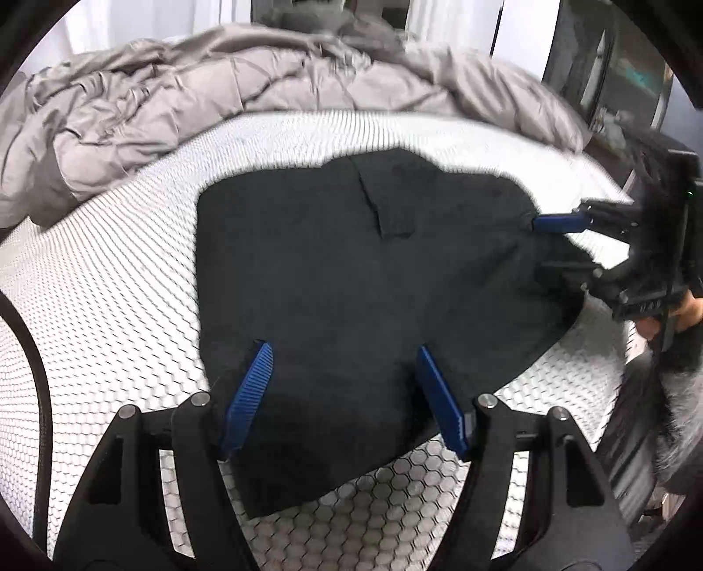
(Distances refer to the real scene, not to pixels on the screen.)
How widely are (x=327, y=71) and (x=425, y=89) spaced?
0.814 feet

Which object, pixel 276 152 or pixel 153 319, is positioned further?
pixel 276 152

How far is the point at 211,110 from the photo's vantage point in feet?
1.26

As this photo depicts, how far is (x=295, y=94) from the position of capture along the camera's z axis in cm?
45.4

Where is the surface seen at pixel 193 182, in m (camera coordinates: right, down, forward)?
(-0.209, -0.138, 0.323)

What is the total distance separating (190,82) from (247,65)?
122 millimetres

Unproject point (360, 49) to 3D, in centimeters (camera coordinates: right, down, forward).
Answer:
(4.7, -58.9, 50.5)

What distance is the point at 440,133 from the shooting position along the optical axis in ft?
1.71

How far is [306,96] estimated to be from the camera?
0.46 metres

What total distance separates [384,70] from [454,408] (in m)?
0.69

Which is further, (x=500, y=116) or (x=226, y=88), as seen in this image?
(x=500, y=116)

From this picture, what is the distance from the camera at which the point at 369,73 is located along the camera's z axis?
487 millimetres

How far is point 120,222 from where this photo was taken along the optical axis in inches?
10.33

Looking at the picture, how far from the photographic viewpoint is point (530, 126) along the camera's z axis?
0.52 metres

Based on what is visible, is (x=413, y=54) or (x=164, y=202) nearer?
(x=164, y=202)

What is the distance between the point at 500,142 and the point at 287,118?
536 mm

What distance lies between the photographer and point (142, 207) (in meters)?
0.28
